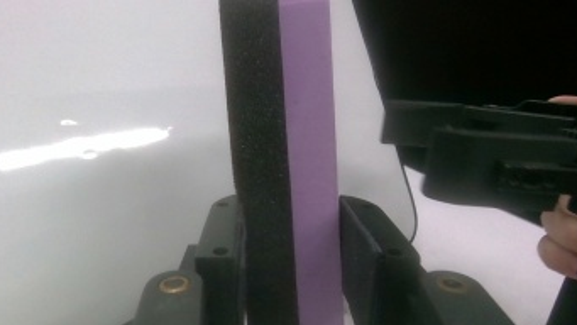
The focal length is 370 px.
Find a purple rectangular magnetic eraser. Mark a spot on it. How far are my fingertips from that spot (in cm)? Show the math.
Where the fingertips would meet: pixel (288, 227), depth ≈ 11.4 cm
Purple rectangular magnetic eraser: pixel (305, 34), depth ≈ 8.2 cm
Ahead = object depth - fingertip depth = 8.2 - 11.4 = -3.2 cm
Right of the fingertips ≈ 0.1 cm
Down from the fingertips ≈ -4.5 cm
Straight-line distance = √(ahead² + right² + down²) = √((-3.2)² + 0.1² + (-4.5)²) = 5.5 cm
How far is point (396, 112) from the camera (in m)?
0.195
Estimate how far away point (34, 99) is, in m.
0.151
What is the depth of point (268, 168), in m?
0.085
